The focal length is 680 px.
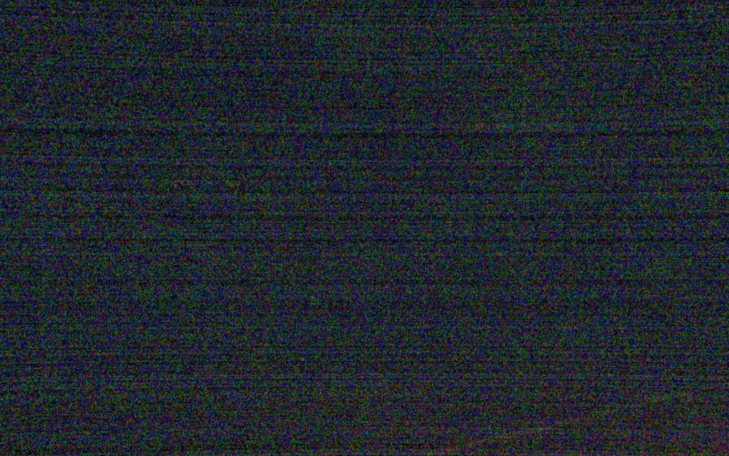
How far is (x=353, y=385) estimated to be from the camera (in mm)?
7768

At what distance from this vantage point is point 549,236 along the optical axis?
1435 centimetres

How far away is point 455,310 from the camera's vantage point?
12.0 metres

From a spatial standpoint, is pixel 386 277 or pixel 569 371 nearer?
pixel 569 371

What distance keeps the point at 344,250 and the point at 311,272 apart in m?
0.80

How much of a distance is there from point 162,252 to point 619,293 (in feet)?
36.5

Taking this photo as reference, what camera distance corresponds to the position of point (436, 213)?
1239cm

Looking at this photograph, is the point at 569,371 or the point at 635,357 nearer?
the point at 569,371

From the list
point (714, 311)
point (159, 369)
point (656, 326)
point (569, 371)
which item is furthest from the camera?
point (714, 311)

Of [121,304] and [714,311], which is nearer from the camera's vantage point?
[121,304]

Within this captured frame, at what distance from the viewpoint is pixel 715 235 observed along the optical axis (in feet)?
70.2

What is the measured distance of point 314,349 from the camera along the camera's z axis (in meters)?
9.70

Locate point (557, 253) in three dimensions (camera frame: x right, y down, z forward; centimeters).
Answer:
(420, 53, 1448)

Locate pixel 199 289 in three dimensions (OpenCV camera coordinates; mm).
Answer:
(-2187, 802, 9147)

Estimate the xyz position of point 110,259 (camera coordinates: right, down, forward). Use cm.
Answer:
(-317, 39, 873)

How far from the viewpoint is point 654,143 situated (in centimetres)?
1485

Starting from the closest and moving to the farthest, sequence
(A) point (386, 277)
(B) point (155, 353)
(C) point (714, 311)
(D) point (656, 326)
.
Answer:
(B) point (155, 353) < (A) point (386, 277) < (D) point (656, 326) < (C) point (714, 311)

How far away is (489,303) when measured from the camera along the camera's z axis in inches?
512

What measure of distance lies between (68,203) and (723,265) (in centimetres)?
2099

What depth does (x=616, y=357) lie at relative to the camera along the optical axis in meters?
12.0

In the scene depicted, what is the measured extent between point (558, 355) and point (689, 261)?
37.0ft

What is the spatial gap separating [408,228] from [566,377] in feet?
15.8

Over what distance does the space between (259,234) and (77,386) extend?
4.17m
